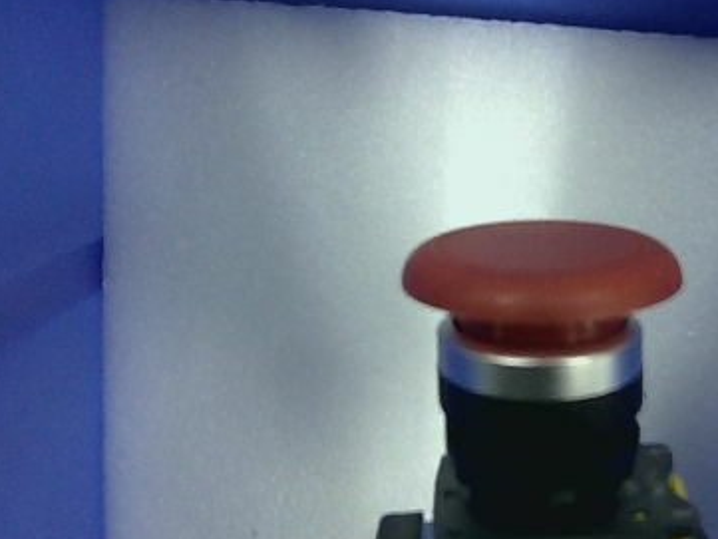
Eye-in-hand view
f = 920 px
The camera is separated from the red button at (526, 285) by 5in.
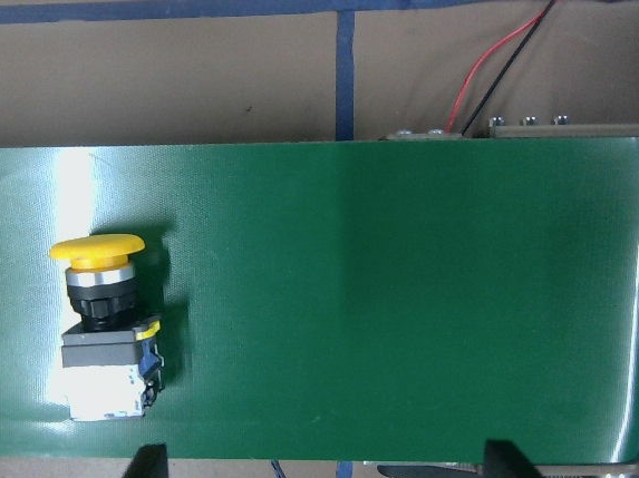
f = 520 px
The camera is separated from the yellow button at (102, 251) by 9in.
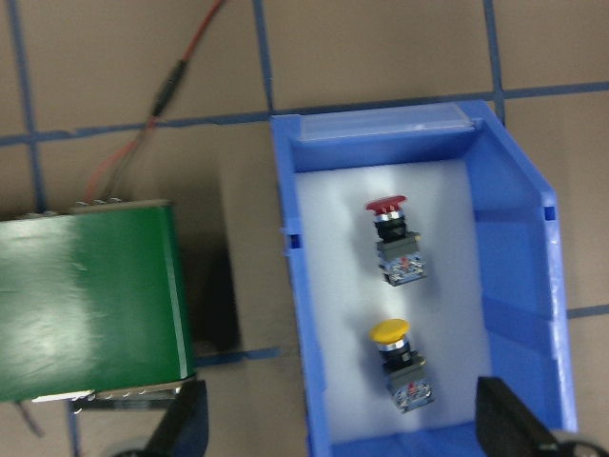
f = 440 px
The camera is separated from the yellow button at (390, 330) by 16in.
